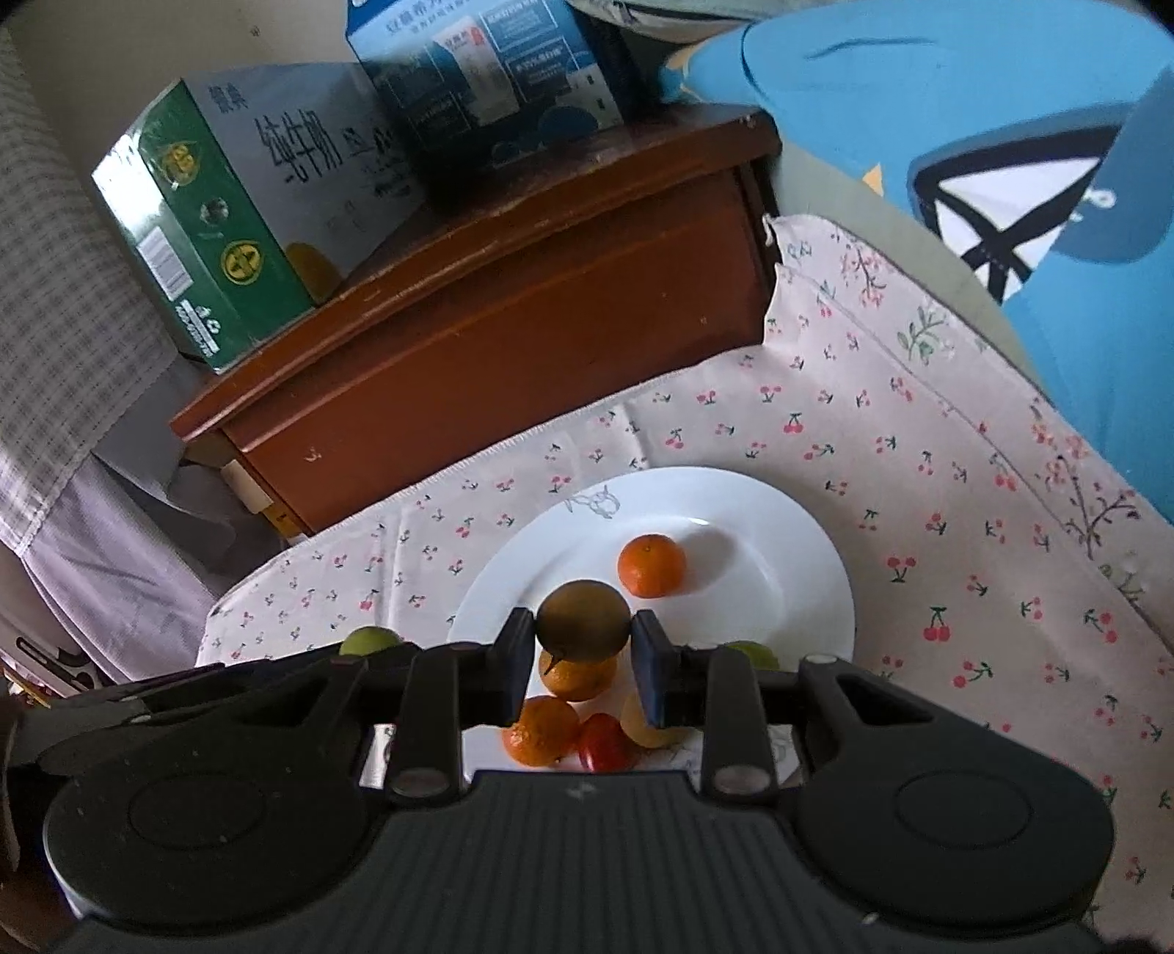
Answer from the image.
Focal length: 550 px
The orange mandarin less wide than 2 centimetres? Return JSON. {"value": false}
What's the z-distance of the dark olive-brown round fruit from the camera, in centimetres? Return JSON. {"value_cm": 13.7}
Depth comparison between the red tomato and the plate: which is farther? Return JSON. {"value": "plate"}
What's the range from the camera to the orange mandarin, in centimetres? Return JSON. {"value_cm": 25.4}
